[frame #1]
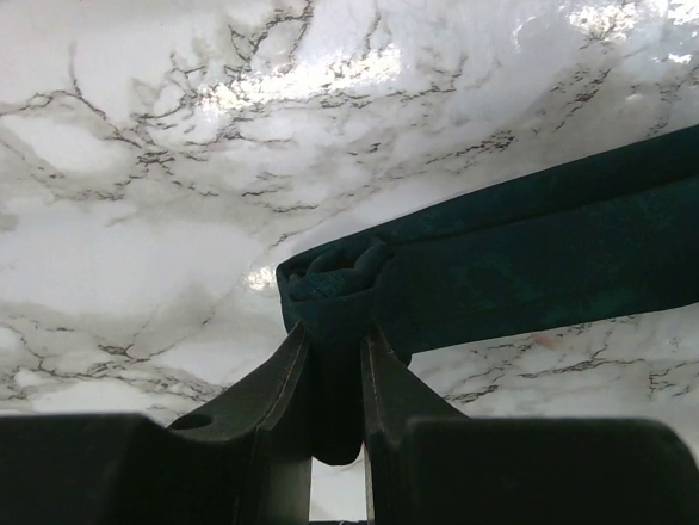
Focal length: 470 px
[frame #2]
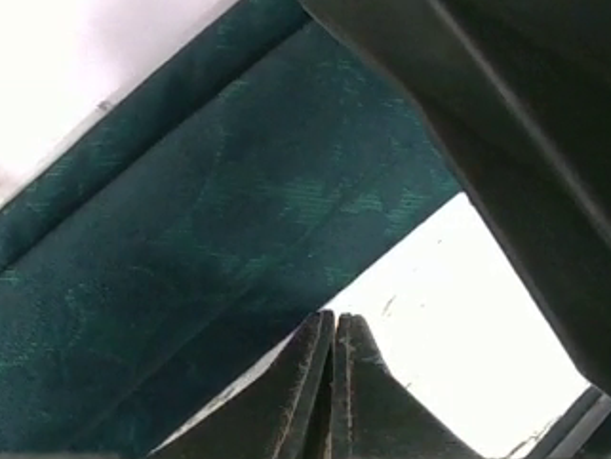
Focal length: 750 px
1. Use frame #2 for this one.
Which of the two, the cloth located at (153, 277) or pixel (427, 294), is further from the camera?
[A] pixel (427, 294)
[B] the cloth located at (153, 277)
A
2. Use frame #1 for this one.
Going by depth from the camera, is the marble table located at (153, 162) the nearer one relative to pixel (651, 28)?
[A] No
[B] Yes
A
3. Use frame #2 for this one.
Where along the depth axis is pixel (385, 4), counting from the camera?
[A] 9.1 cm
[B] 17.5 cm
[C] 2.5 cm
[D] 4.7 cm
A
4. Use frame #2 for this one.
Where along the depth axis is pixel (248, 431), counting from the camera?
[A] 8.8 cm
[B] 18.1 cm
A
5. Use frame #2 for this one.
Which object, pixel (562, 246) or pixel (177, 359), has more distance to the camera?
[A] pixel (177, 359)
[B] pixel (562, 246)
A
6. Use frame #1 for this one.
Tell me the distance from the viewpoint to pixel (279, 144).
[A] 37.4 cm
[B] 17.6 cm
B
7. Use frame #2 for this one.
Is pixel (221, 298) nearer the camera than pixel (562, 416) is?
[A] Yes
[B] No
A
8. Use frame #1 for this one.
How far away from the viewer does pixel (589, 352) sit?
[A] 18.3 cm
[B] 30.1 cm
A
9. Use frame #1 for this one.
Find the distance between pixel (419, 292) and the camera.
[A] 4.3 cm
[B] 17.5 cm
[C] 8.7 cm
B
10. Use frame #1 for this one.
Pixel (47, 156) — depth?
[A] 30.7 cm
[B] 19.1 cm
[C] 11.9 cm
B
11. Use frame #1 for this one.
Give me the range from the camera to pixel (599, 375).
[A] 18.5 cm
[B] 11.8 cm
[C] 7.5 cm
A
